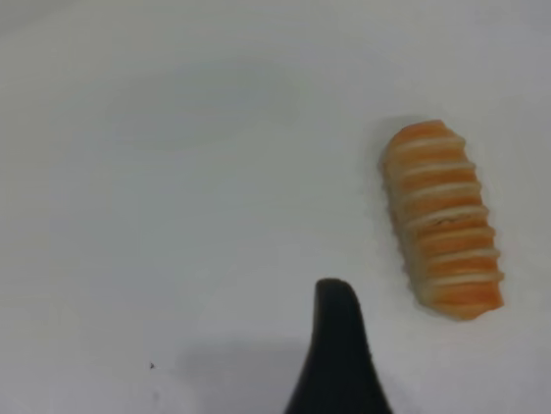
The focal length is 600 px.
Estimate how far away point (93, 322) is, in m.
0.457
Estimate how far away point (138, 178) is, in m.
0.493
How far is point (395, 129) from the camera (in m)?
0.494
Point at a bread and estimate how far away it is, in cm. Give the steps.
Position in the image: (443, 220)
Edge pixels: (413, 125), (470, 319)
Size in the image = sqrt((470 - 413)**2 + (319 - 125)**2) = 202 px
True size ~ 14.6 cm
Depth = focal length * true size / size in the image = 600 * 14.6 / 202 = 43.4 cm
